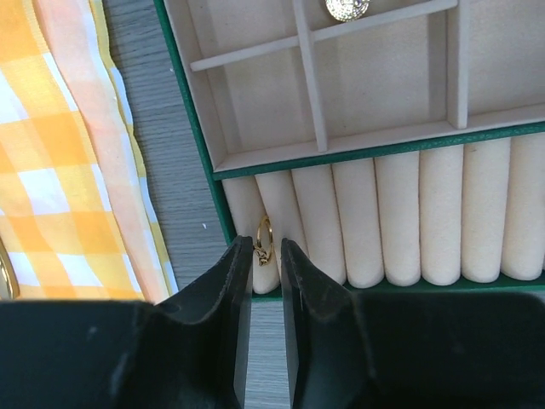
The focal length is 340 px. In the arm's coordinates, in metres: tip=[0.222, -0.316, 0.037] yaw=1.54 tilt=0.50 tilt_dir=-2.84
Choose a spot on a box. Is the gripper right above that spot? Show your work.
Box: pixel (288, 87)
Where the gripper would land: (270, 234)
Error right in the picture ≈ 0.006 m
Error up in the picture ≈ 0.066 m
Picture right, in the arm's axes = (cos(yaw), sin(yaw)) = (cos(1.54), sin(1.54)) = (0.031, 1.000)
Picture up, in the arm's axes = (-sin(yaw), cos(yaw)) = (-1.000, 0.031)
Move = error right × picture right + error up × picture up = 0.006 × (0.031, 1.000) + 0.066 × (-1.000, 0.031) = (-0.066, 0.008) m
Goal = tip + move = (0.222, -0.316) + (-0.066, 0.008) = (0.156, -0.308) m
Length of the move = √((-0.066)² + 0.008²) = 0.066 m
Lined up (within 0.02 m)? 0.066 ≥ 0.02, so no
